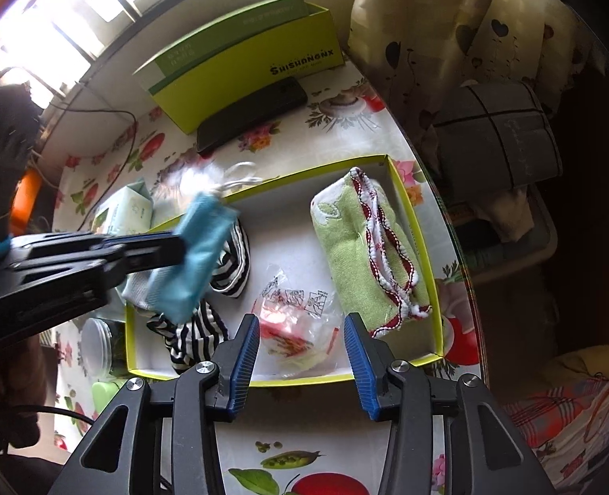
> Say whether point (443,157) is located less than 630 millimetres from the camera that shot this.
yes
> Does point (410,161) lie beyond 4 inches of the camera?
yes
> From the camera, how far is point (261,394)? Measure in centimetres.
17.4 centimetres
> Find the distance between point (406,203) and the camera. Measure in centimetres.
15.9 centimetres
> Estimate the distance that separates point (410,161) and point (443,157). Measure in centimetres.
26.2 centimetres
